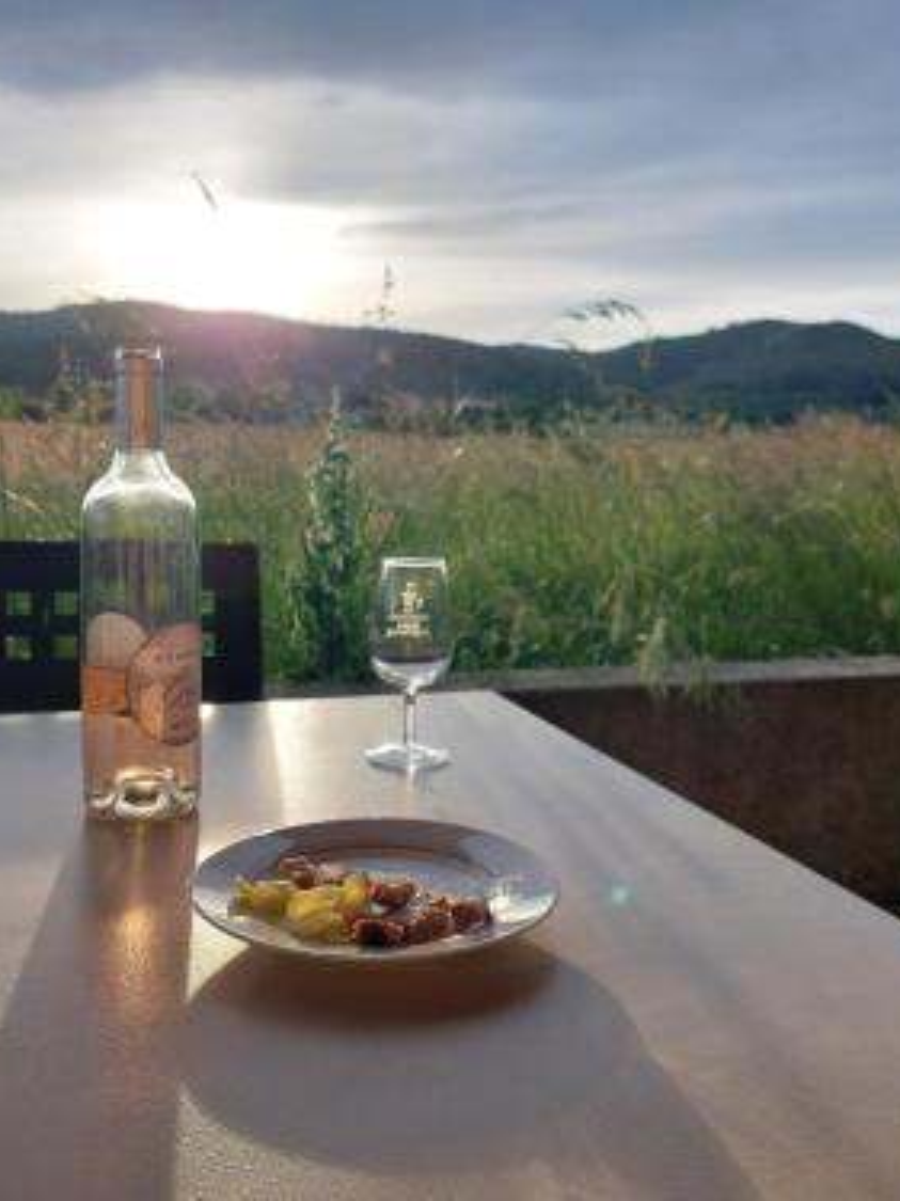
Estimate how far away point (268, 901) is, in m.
0.800
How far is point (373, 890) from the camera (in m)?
0.898
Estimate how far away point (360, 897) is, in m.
0.784
